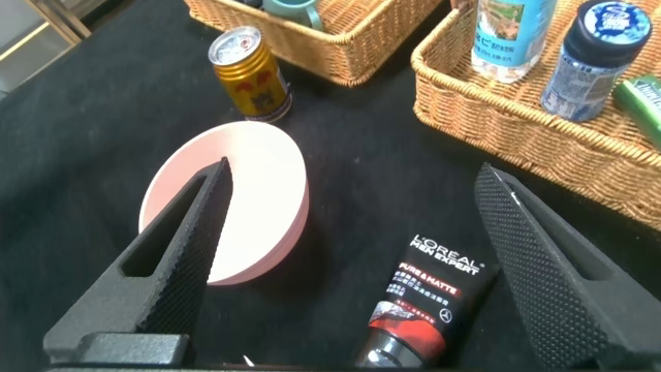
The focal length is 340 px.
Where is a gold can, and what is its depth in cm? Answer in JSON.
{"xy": [242, 58], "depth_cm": 33.7}
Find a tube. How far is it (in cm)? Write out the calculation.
Pixel: (441, 280)
Endpoints: (387, 292), (459, 330)
Apparent size = √((459 - 387)² + (330 - 292)²) = 81 px
Real size ≈ 5.5 cm
Distance from the camera = focal length × real size / apparent size = 340 × 5.5 / 81 = 23.1 cm
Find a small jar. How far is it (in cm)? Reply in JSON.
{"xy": [606, 37], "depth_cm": 23.6}
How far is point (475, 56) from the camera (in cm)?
34.6
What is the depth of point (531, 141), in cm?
26.9
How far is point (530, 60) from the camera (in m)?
0.324
